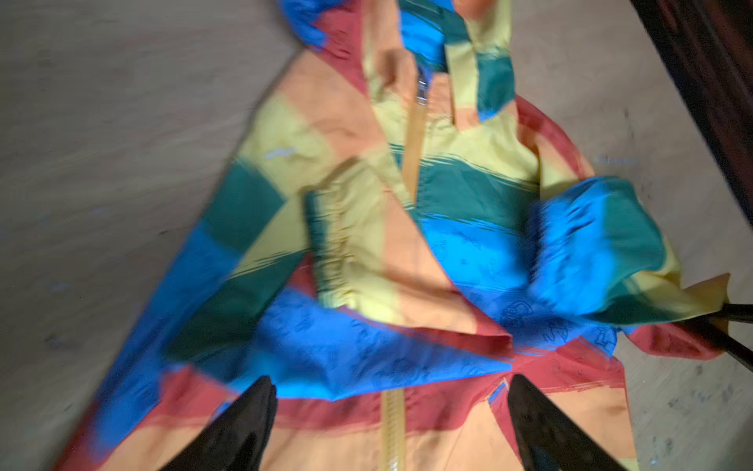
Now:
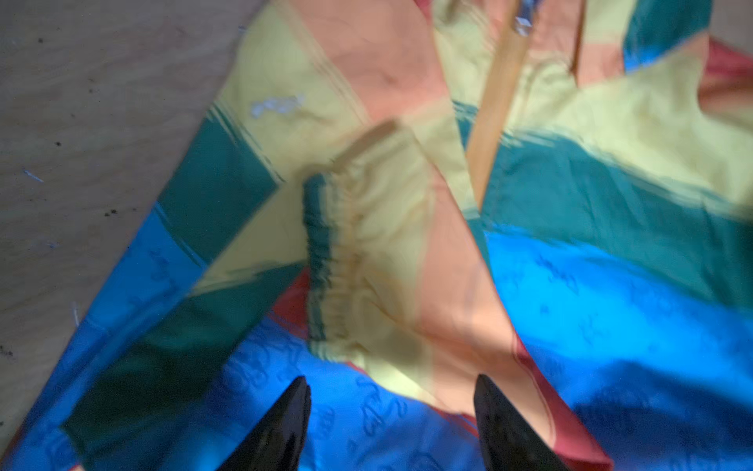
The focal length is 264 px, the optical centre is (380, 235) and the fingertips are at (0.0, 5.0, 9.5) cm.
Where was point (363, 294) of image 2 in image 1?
[350, 260]
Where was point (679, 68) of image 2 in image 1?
[504, 120]
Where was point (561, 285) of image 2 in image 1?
[470, 245]
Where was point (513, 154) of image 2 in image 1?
[429, 170]
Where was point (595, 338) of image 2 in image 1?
[496, 276]
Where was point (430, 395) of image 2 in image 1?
[401, 317]
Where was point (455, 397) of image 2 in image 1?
[417, 316]
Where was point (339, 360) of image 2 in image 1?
[338, 305]
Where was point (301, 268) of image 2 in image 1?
[304, 253]
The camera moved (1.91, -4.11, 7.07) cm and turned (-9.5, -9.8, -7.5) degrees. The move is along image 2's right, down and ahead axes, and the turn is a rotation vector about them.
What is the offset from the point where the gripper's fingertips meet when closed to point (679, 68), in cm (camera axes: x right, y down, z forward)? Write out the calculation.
In image 1: (504, 120)
Lens distortion: small
Without the rotation = (504, 120) rotated by (9.5, 9.8, 7.5) degrees = (601, 71)
Parallax in x = 601 − 679 = -78 px
Pixels from centre = 601 − 380 = 221 px
Depth = (focal length × move right − pixels from centre × move ahead) / parallax = (264 × 1.91 − 221 × 7.07) / (-78) = (504.24 − 1562.47) / (-78) = -1058.23 / (-78) = 13.6 cm
Right of the camera ≈ 15.5 cm
Down from the camera ≈ -8.1 cm
Offset = (right, down, depth) − fingertips = (15.5, -8.1, 13.6) − (0.0, 5.0, 9.5) = (15.5, -13.1, 4.1) cm
If I closed now, would that point be between the fingertips? no
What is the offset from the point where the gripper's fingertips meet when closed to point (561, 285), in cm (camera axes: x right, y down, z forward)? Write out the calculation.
In image 1: (470, 245)
Lens distortion: small
Without the rotation = (470, 245) rotated by (9.5, 9.8, 7.5) degrees = (525, 216)
Parallax in y = 216 − 285 = -69 px
Pixels from centre = 216 − 235 = -19 px
Depth = (focal length × move down − pixels from centre × move ahead) / parallax = (264 × (-4.11) − (-19) × 7.07) / (-69) = (-1085.04 − (-134.33)) / (-69) = -950.71 / (-69) = 13.8 cm
Right of the camera = (x − centre x) × depth / focal length = (561 − 380) × 13.8 / 264 = 9.5 cm
Down from the camera = (y − centre y) × depth / focal length = (285 − 235) × 13.8 / 264 = 2.6 cm
Offset = (right, down, depth) − fingertips = (9.5, 2.6, 13.8) − (0.0, 5.0, 9.5) = (9.5, -2.4, 4.3) cm
If I closed now, would that point be between the fingertips? no
